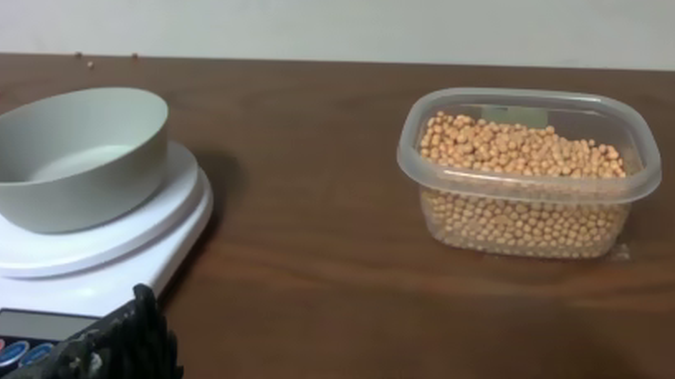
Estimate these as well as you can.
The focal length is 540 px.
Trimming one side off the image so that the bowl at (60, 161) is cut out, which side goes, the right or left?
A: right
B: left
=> B
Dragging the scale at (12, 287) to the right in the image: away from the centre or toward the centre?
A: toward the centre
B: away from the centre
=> A
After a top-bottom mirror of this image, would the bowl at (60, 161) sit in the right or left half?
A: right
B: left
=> B
